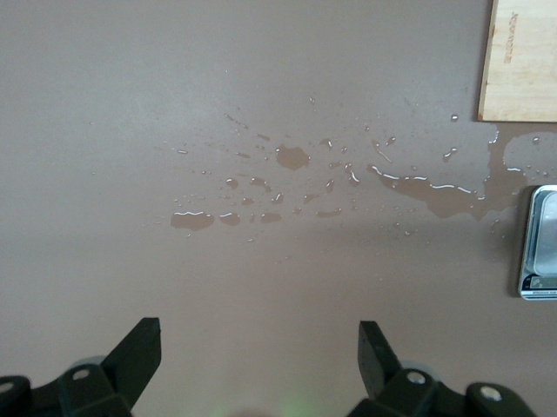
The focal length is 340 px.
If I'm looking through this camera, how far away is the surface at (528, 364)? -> Roughly 25 in.
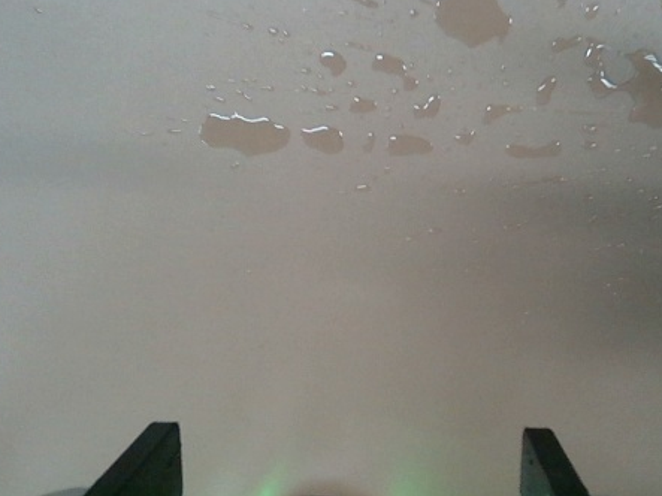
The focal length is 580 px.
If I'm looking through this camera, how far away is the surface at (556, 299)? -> Roughly 19 in.
